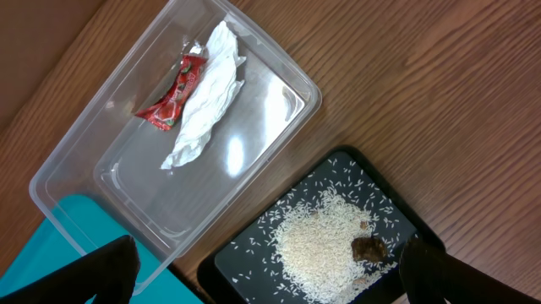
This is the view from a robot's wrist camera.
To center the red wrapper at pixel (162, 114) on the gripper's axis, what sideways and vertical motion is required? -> Move the gripper 14.6 centimeters to the left and 3.8 centimeters down.
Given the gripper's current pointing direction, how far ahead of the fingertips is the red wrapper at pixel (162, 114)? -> 28.7 centimeters more.
